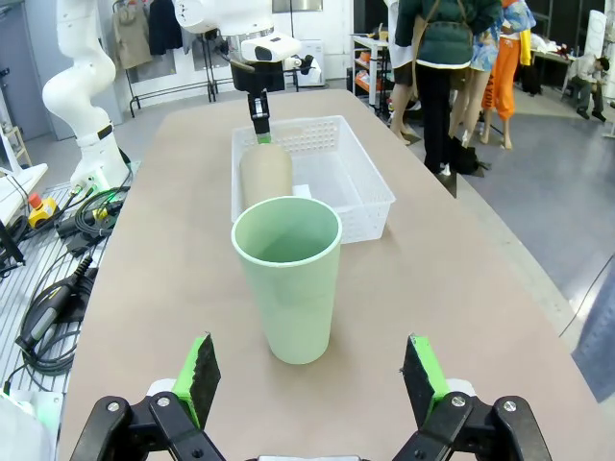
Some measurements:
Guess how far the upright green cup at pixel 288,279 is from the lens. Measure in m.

0.249

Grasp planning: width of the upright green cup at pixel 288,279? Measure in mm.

69

